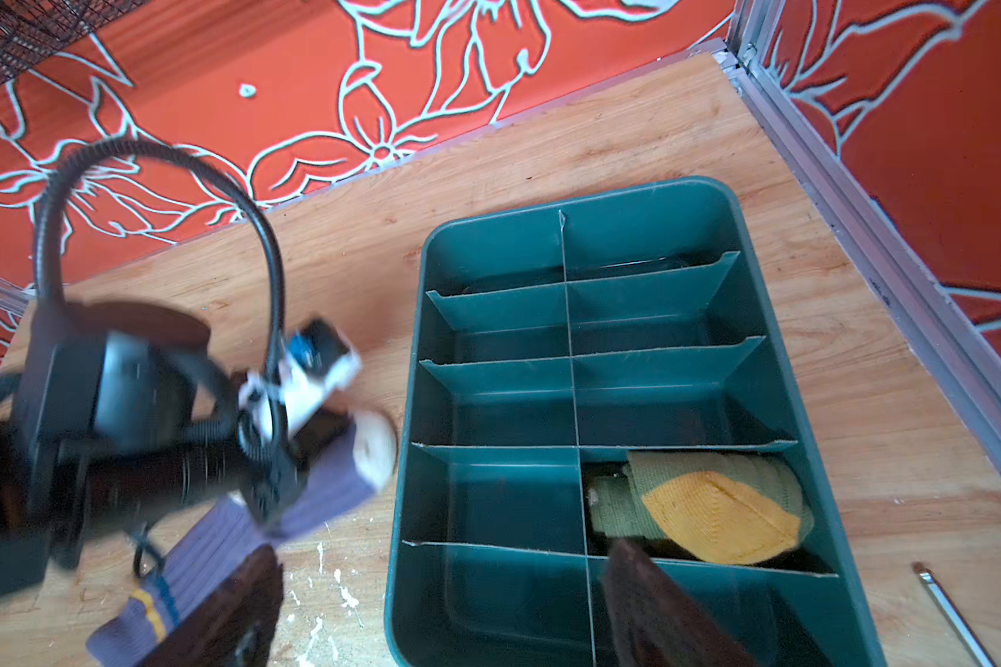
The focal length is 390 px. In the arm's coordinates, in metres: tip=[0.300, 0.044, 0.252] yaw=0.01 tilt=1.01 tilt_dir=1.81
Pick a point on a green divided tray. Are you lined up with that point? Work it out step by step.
Green divided tray: at (651, 280)
Spot straight below the gripper: (548, 563)
Error right in the picture ≈ 0.105 m
Error up in the picture ≈ 0.178 m
Picture right, in the arm's axes = (cos(yaw), sin(yaw)) = (cos(0.01), sin(0.01)) = (1.000, 0.010)
Picture up, in the arm's axes = (-sin(yaw), cos(yaw)) = (-0.010, 1.000)
Move = error right × picture right + error up × picture up = 0.105 × (1.000, 0.010) + 0.178 × (-0.010, 1.000) = (0.103, 0.179) m
Goal = tip + move = (0.300, 0.044) + (0.103, 0.179) = (0.403, 0.223) m
Distance to move = √(0.103² + 0.179²) = 0.207 m
Lined up (within 0.02 m)? 0.207 ≥ 0.02, so no
